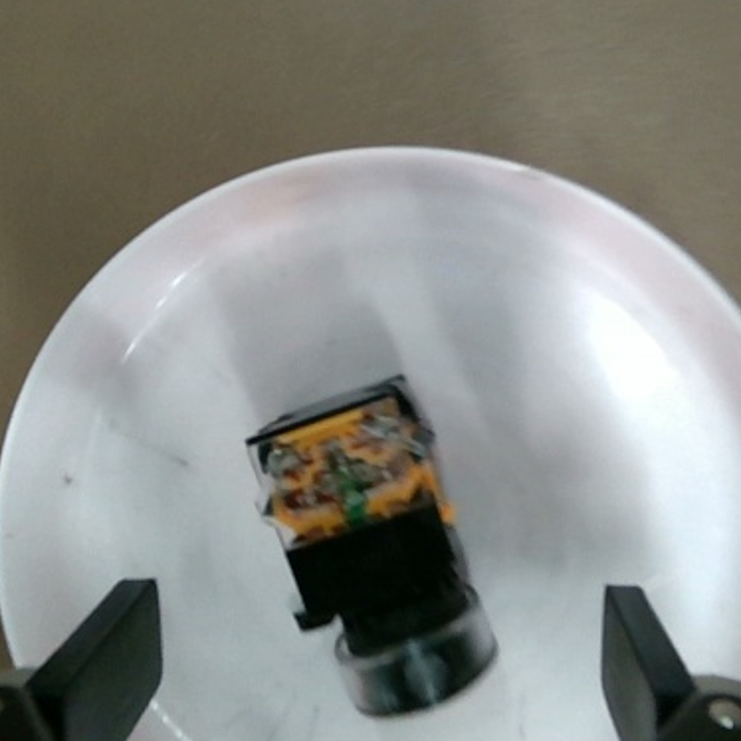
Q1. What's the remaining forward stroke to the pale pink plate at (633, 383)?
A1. Approx. 1.5 cm.

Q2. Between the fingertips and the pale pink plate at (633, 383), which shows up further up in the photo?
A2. The pale pink plate at (633, 383).

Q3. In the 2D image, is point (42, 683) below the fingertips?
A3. Yes.

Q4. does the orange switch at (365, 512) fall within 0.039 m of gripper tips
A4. Yes.

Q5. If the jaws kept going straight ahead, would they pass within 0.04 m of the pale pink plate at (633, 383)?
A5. No.

